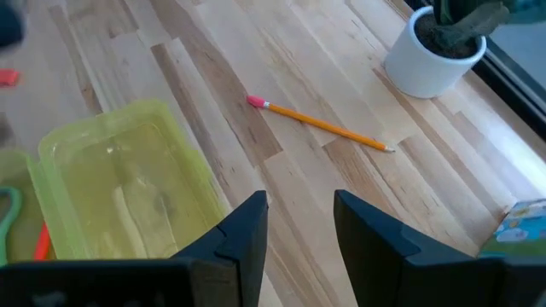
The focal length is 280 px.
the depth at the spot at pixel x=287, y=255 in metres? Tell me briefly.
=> Looking through the camera, the spot at pixel x=287, y=255 is about 0.301 m away.
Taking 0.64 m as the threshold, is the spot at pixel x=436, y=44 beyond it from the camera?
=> No
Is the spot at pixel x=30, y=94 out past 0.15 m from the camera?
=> Yes
